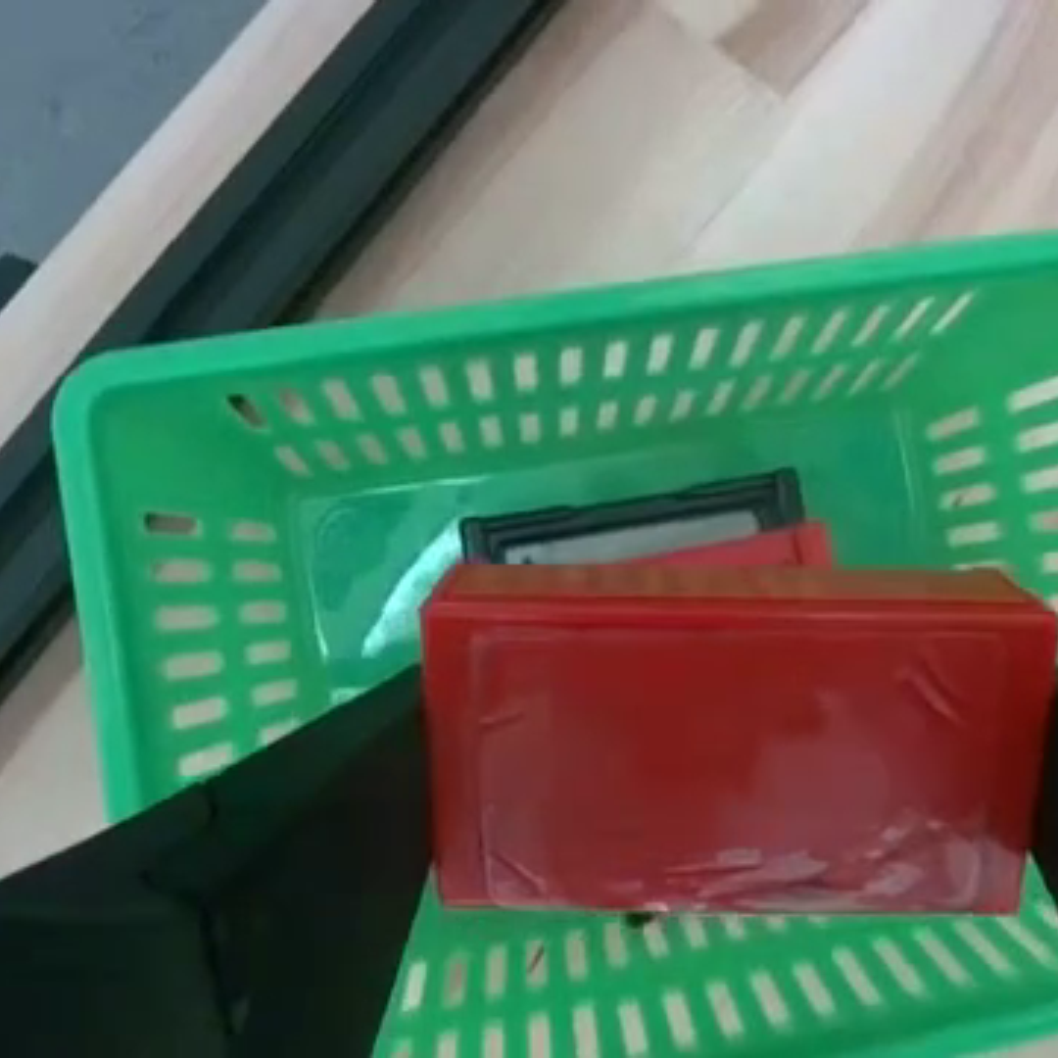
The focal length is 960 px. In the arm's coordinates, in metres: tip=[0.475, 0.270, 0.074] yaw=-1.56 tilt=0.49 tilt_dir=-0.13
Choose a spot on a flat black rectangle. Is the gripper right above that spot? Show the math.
Flat black rectangle: pixel (630, 536)
Spot straight below the gripper: (737, 703)
Gap right in the picture ≈ -0.010 m
Gap up in the picture ≈ 0.028 m
Picture right, in the arm's axes = (cos(yaw), sin(yaw)) = (cos(-1.56), sin(-1.56)) = (0.011, -1.000)
Picture up, in the arm's axes = (-sin(yaw), cos(yaw)) = (1.000, 0.011)
Move = gap right * picture right + gap up * picture up = -0.010 * (0.011, -1.000) + 0.028 * (1.000, 0.011) = (0.028, 0.010) m
Goal = tip + move = (0.475, 0.270) + (0.028, 0.010) = (0.503, 0.280) m
Distance to move = sqrt(0.028^2 + 0.010^2) = 0.030 m
Lined up (within 0.02 m)? 0.030 >= 0.02, so no
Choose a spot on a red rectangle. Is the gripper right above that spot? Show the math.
Red rectangle: pixel (730, 733)
Spot straight below the gripper: (737, 703)
Gap right in the picture ≈ -0.004 m
Gap up in the picture ≈ -0.002 m
Picture right, in the arm's axes = (cos(yaw), sin(yaw)) = (cos(-1.56), sin(-1.56)) = (0.011, -1.000)
Picture up, in the arm's axes = (-sin(yaw), cos(yaw)) = (1.000, 0.011)
Move = gap right * picture right + gap up * picture up = -0.004 * (0.011, -1.000) + (-0.002) * (1.000, 0.011) = (-0.002, 0.004) m
Goal = tip + move = (0.475, 0.270) + (-0.002, 0.004) = (0.473, 0.274) m
Distance to move = sqrt((-0.002)^2 + 0.004^2) = 0.004 m
Lined up (within 0.02 m)? 0.004 < 0.02, so yes
